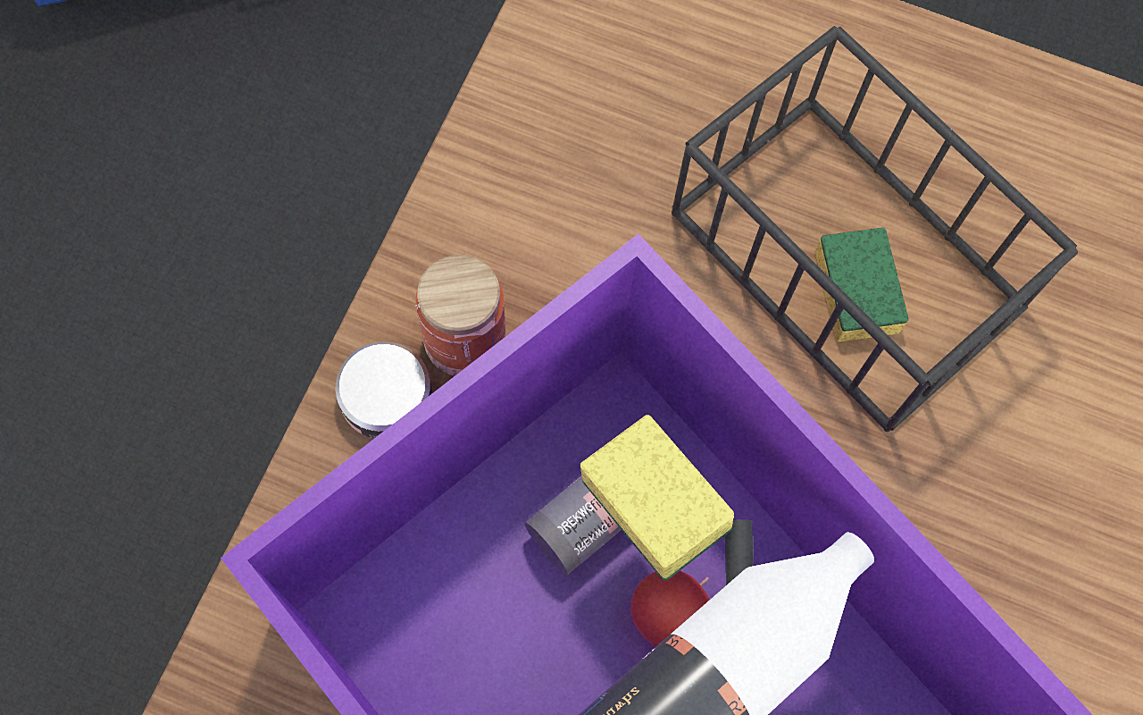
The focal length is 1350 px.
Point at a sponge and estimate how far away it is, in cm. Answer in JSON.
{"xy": [863, 281], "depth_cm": 125.7}
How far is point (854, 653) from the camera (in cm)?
117.1
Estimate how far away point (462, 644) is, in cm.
116.5
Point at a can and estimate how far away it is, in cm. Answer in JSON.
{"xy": [380, 386], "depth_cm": 120.9}
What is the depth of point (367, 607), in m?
1.17
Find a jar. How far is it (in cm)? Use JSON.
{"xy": [459, 311], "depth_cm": 114.6}
